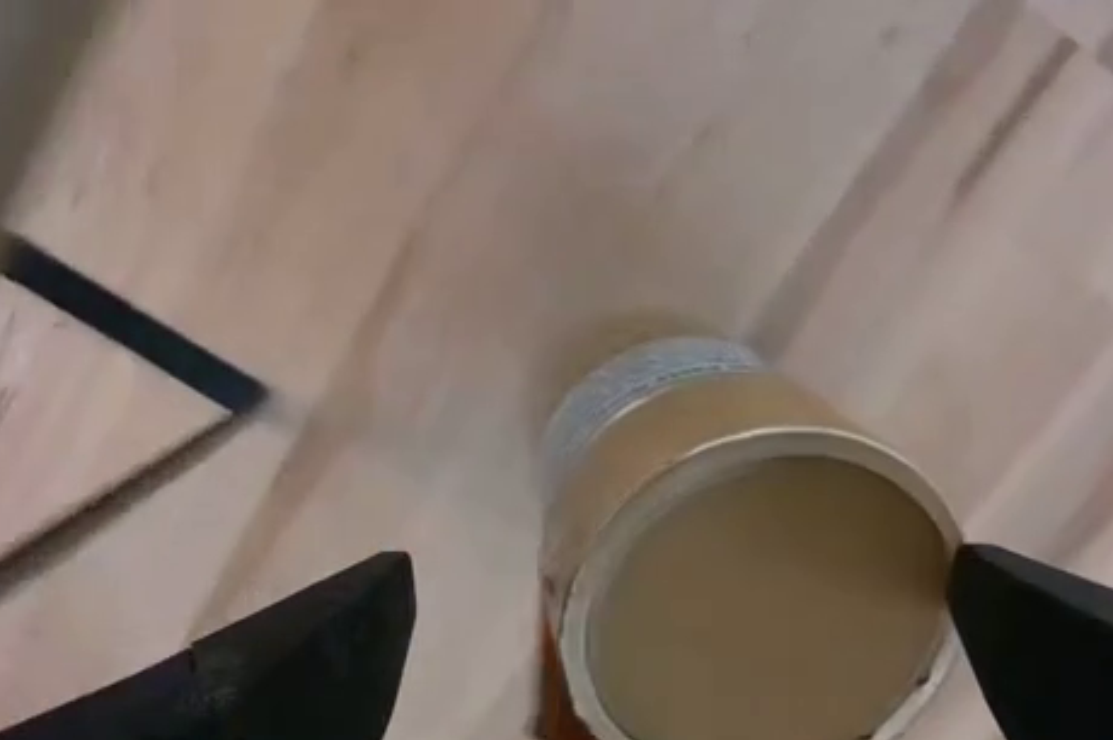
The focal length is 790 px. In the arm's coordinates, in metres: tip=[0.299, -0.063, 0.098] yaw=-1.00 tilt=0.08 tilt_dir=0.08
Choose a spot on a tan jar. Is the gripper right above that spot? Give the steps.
Tan jar: at (753, 603)
Where the gripper would land: (673, 578)
Offset right in the image ~ 0.010 m
Offset up in the image ~ -0.001 m
Image right, in the arm's axes = (cos(yaw), sin(yaw)) = (cos(-1.00), sin(-1.00)) = (0.540, -0.841)
Image up, in the arm's axes = (-sin(yaw), cos(yaw)) = (0.841, 0.540)
Move = offset right * image right + offset up * image up = 0.010 * (0.540, -0.841) + (-0.001) * (0.841, 0.540) = (0.005, -0.009) m
Goal = tip + move = (0.299, -0.063) + (0.005, -0.009) = (0.304, -0.072) m
Length of the move = sqrt(0.005**2 + (-0.009)**2) = 0.010 m
Lined up (within 0.02 m)? 0.010 < 0.02, so yes
